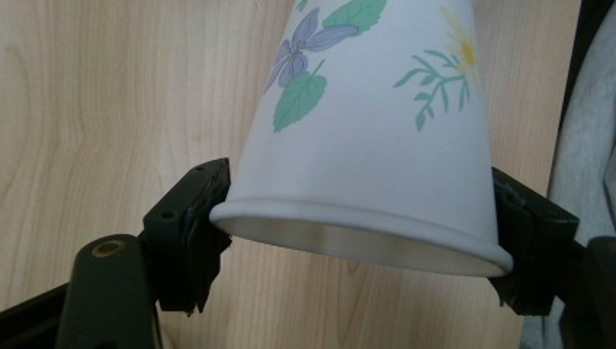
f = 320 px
The cup at (x=363, y=131) — depth?
The cup at (x=363, y=131) sits about 5.4 cm away.
Range to the spot at pixel (x=528, y=329)?
Its depth is about 25.9 cm.
Estimate, in the real 3D scene, the distance from the spot at pixel (x=539, y=297) to the cup at (x=363, y=131).
It's about 5.4 cm.
Find the depth of the spot at pixel (x=546, y=325).
Around 25.0 cm.
Hey, which is nearer the camera, the spot at pixel (x=539, y=297) or the spot at pixel (x=160, y=26)?
Closer: the spot at pixel (x=539, y=297)
What's the camera depth reading for the spot at pixel (x=584, y=201)?
It's 21.1 cm away.
Compute the depth of the spot at pixel (x=196, y=159) in camera coordinates.
Looks like 19.9 cm.
the camera and the spot at pixel (x=144, y=192) more than 50 cm apart?
No.
